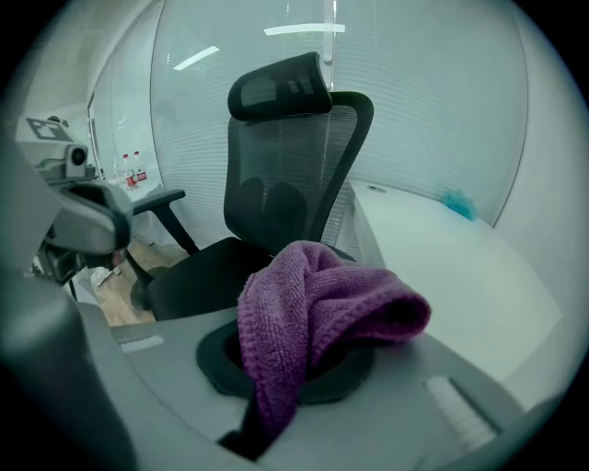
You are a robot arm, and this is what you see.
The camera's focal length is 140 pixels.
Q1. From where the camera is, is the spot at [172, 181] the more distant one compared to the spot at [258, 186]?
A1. yes

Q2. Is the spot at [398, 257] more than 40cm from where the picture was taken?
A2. no

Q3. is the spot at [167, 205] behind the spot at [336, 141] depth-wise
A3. yes

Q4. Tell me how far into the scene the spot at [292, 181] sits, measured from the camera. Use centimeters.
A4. 40.5

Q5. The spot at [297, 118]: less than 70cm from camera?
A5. yes

